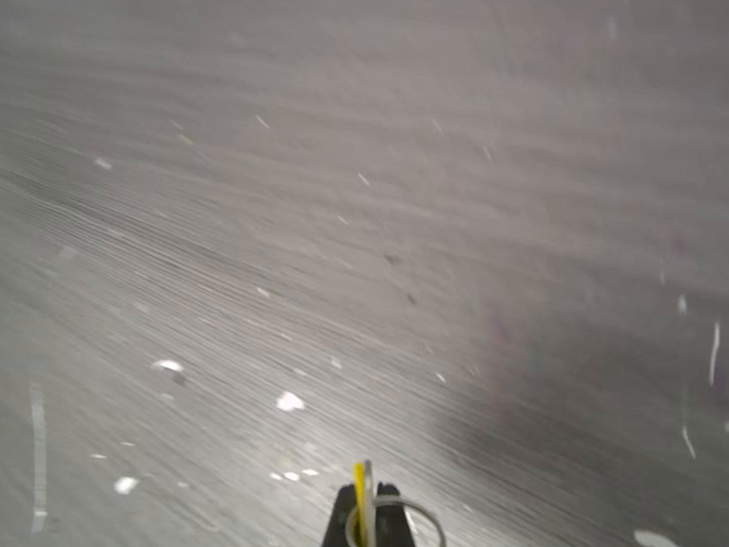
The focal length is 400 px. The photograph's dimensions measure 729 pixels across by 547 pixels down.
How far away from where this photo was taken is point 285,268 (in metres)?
0.19

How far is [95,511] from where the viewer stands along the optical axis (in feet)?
0.69

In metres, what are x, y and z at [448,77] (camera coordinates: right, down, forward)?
(0.036, -0.079, 0.173)

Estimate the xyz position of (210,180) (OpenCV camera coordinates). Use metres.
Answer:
(-0.083, -0.047, 0.216)

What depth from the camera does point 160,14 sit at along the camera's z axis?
257mm

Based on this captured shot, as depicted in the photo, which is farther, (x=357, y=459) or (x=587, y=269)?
(x=357, y=459)

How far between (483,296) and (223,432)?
131 millimetres

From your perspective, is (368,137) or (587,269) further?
(368,137)

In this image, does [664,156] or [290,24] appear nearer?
[664,156]

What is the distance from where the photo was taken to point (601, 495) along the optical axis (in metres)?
0.13

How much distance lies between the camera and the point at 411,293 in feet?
0.54

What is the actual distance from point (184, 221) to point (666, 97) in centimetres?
22.0

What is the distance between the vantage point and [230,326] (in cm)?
19.6

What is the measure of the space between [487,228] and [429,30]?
9.1 centimetres

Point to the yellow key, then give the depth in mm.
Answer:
(362, 488), 90 mm

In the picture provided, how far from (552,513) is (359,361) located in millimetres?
84

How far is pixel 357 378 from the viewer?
0.17 m

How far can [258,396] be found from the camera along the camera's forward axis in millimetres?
183
